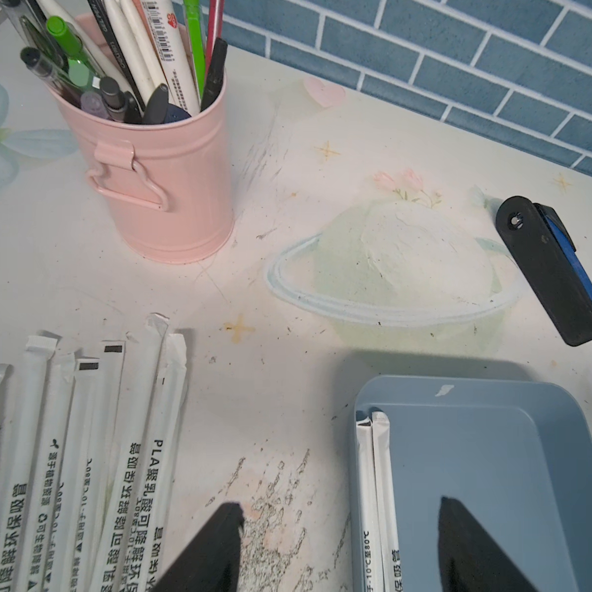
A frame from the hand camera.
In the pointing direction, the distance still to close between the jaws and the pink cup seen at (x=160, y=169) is 5.7in.
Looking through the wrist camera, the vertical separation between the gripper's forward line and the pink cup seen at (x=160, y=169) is 2.8in up.
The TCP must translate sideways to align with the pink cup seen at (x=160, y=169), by 4.0in left.
